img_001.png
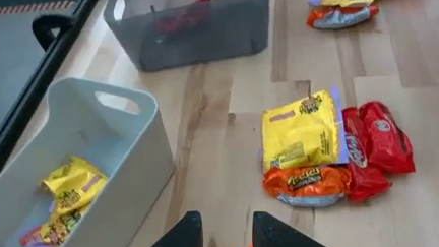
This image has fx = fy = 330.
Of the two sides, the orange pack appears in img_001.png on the right.
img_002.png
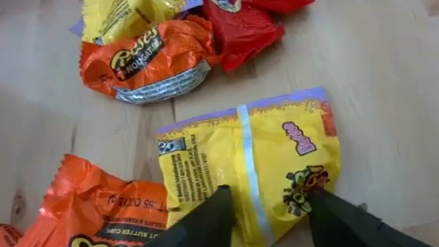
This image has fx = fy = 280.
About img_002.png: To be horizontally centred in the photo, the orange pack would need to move right.
